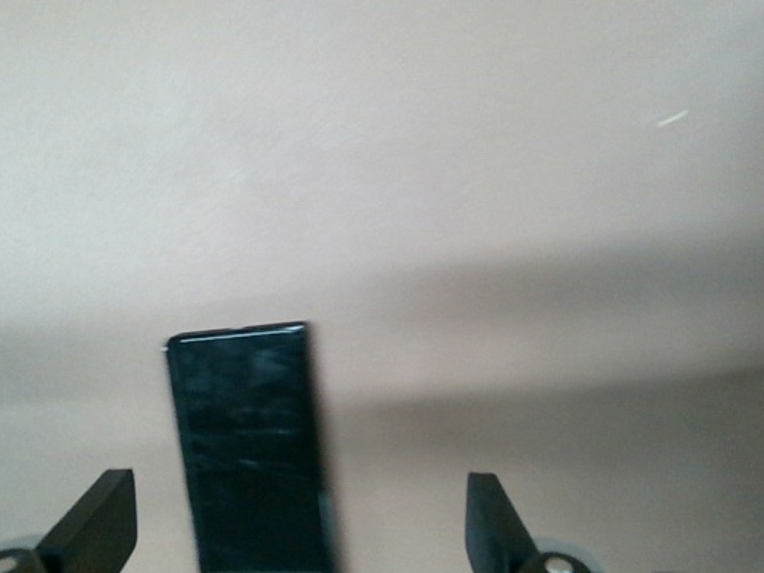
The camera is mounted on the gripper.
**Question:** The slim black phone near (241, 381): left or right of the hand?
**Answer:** left

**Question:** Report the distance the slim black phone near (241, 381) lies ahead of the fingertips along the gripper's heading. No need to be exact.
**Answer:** 12 centimetres

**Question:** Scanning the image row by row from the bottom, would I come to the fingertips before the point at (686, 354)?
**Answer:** yes

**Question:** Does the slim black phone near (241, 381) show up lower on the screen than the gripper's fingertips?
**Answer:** no

